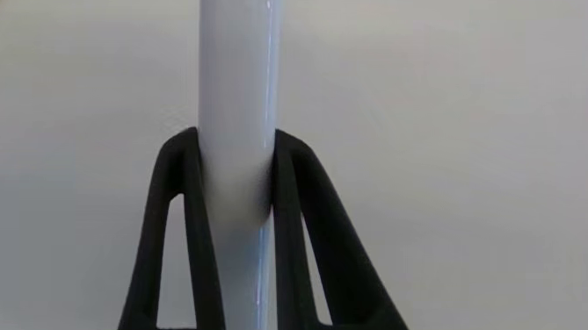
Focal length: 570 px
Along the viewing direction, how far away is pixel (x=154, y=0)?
19.2 cm.
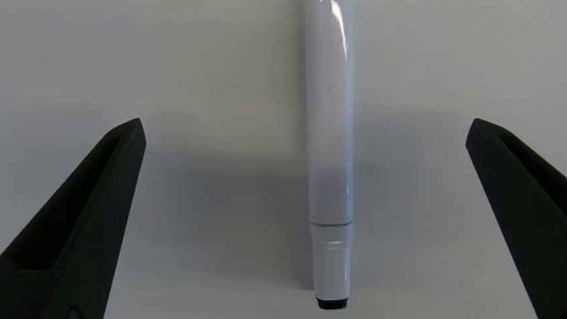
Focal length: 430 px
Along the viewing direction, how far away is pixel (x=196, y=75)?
15.7 cm.
